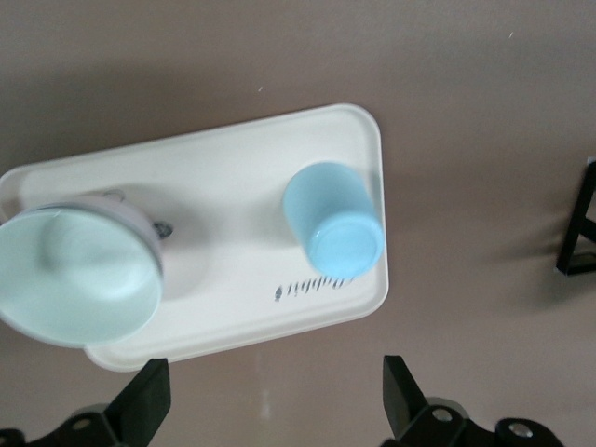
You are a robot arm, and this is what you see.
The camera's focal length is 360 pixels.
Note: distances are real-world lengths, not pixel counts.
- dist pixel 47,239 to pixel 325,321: 267 millimetres
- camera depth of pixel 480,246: 380 millimetres
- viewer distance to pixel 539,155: 340 millimetres
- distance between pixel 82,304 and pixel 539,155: 436 millimetres
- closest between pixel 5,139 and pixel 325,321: pixel 5,139
